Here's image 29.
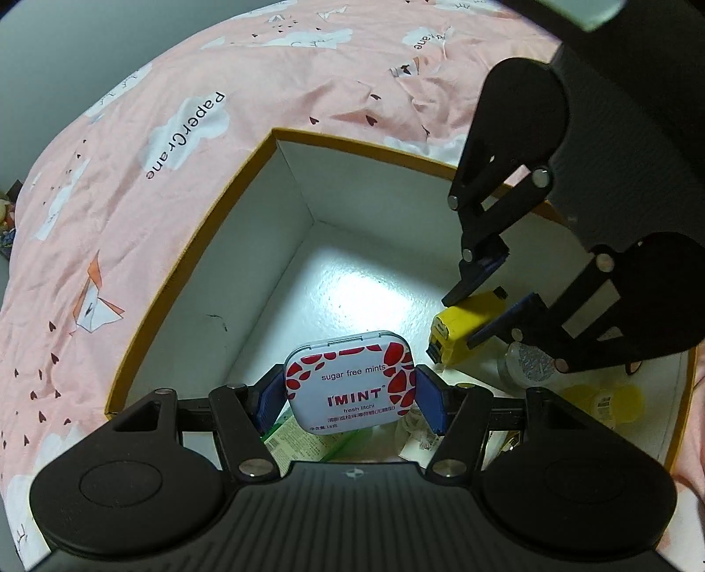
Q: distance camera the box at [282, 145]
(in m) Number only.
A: 0.204
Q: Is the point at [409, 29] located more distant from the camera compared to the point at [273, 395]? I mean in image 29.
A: yes
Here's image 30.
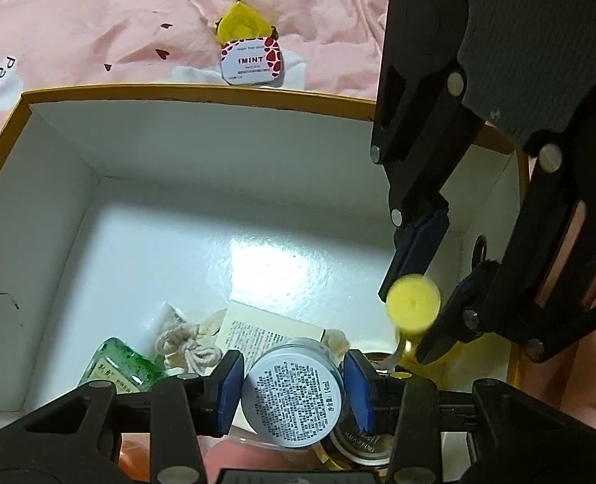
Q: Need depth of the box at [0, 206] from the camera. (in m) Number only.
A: 0.206
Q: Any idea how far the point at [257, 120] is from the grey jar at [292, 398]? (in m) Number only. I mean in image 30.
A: 0.130
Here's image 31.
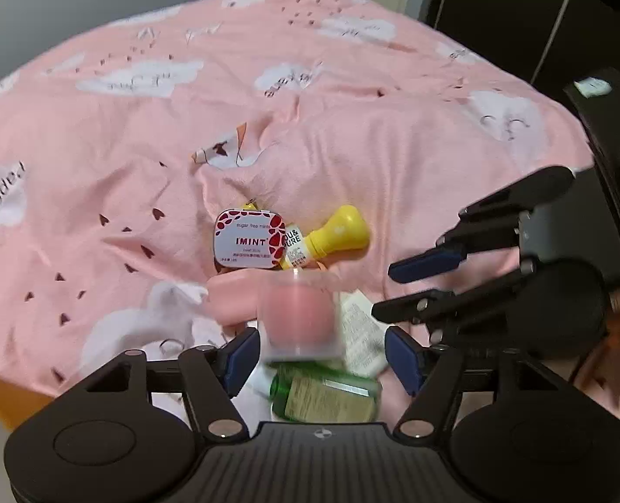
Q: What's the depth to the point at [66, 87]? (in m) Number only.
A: 0.362
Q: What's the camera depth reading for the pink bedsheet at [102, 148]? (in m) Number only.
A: 0.327
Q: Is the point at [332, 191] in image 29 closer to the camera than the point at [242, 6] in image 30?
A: yes
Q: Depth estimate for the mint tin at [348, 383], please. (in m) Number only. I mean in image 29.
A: 0.136
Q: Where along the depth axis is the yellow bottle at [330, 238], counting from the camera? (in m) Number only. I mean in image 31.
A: 0.268
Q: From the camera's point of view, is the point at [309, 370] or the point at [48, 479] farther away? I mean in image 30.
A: point at [309, 370]
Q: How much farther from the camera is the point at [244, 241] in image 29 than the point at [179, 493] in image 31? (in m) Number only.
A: 0.174
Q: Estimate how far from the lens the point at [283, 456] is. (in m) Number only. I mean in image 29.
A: 0.197
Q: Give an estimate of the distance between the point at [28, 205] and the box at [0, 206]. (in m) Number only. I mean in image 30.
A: 0.026
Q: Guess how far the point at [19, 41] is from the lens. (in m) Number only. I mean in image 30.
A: 0.398
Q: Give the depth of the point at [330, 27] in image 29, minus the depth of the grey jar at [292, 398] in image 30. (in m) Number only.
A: 0.440
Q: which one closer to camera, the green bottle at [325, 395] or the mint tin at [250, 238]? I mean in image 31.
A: green bottle
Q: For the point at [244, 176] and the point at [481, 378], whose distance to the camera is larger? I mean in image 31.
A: point at [244, 176]
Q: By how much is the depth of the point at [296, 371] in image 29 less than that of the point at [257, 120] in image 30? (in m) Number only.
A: 0.062
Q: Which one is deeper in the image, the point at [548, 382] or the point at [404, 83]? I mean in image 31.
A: point at [404, 83]
